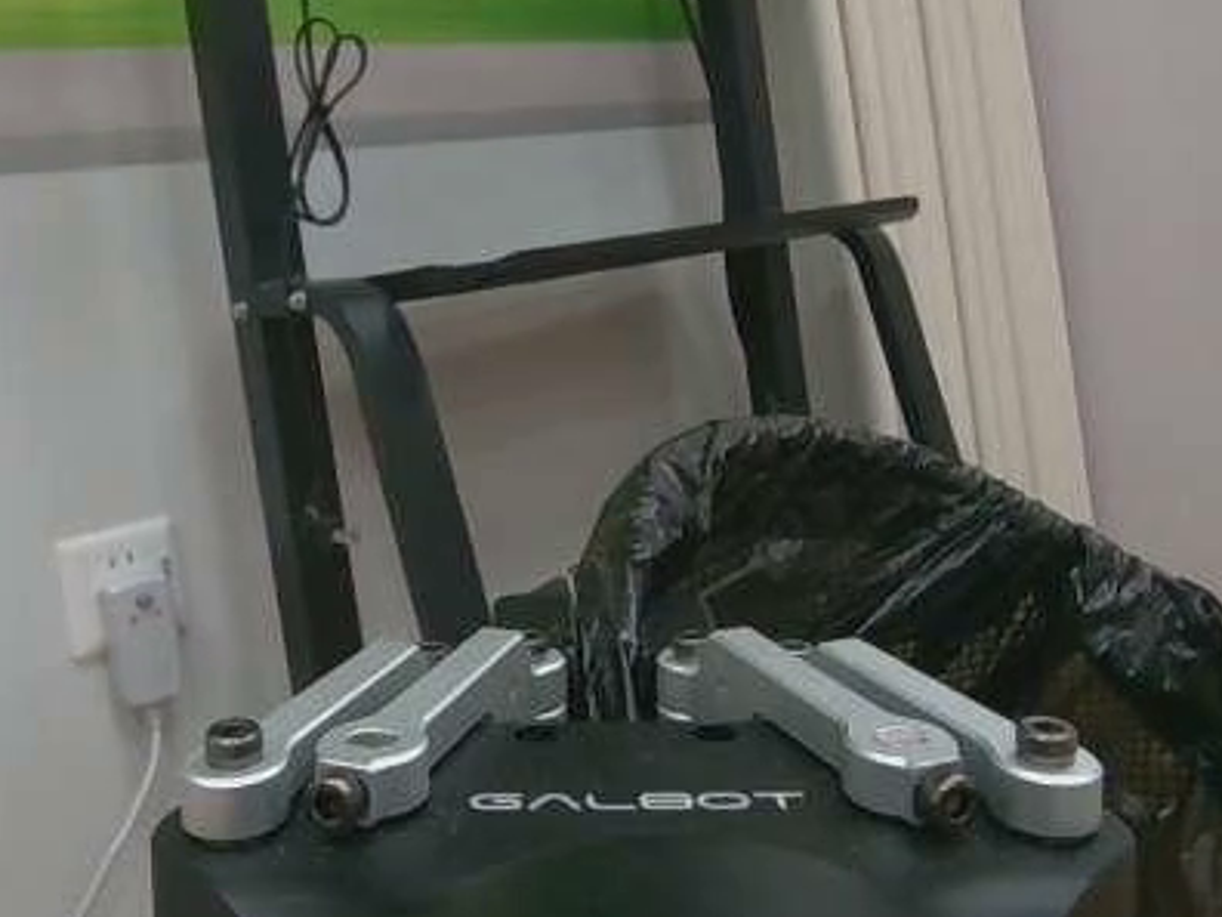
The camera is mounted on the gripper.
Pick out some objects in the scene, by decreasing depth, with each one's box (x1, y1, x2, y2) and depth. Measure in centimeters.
white wall outlet: [52, 519, 179, 664]; 85.2 cm
white power adapter: [99, 565, 182, 710]; 84.3 cm

